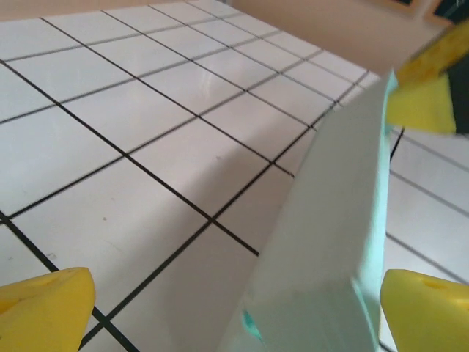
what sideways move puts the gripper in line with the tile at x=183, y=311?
left by 1.3 in

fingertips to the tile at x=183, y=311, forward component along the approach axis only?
2.1 in

